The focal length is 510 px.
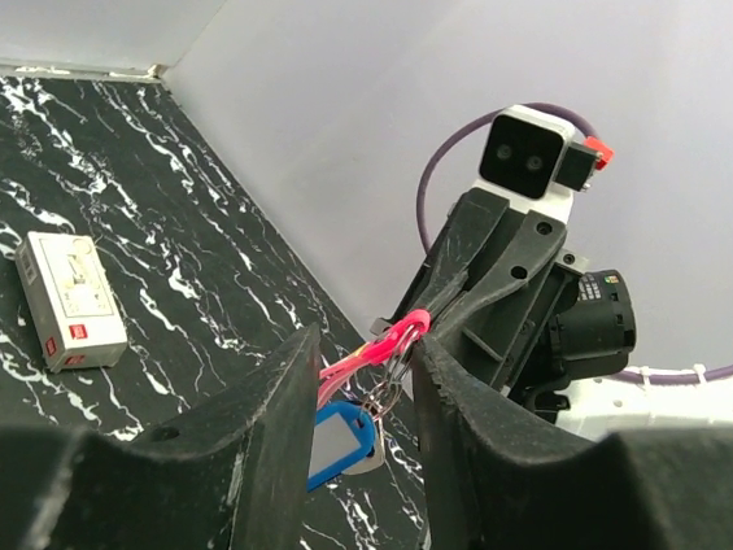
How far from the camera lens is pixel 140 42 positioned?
71.2 centimetres

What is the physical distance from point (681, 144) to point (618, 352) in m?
0.410

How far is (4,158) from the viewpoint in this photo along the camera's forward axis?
1.576 feet

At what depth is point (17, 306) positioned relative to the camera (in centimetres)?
40.9

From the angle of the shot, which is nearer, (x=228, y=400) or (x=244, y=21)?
(x=228, y=400)

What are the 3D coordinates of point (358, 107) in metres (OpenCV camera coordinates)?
(-0.011, -0.242, 0.734)

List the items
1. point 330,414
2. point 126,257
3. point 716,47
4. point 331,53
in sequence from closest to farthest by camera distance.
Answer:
point 330,414, point 126,257, point 716,47, point 331,53

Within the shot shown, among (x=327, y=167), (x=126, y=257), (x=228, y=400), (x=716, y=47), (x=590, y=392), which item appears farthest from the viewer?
(x=327, y=167)

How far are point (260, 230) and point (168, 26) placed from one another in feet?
1.043

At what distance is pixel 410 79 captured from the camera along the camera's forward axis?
0.700 metres

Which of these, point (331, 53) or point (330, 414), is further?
point (331, 53)

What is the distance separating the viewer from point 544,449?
67mm

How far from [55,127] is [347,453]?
1.807ft

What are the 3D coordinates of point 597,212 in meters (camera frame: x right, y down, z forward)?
(0.302, -0.082, 0.660)

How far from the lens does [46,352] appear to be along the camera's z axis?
39.9cm

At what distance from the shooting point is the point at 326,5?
71.0 cm

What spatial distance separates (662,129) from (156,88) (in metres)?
0.688

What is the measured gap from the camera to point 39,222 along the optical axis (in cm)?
46.9

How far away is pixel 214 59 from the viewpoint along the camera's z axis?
2.590 feet

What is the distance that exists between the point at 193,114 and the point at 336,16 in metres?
0.271

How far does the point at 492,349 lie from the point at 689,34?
0.551m

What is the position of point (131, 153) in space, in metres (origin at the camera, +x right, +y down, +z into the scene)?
(-0.288, -0.149, 0.623)

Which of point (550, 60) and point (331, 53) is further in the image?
point (331, 53)
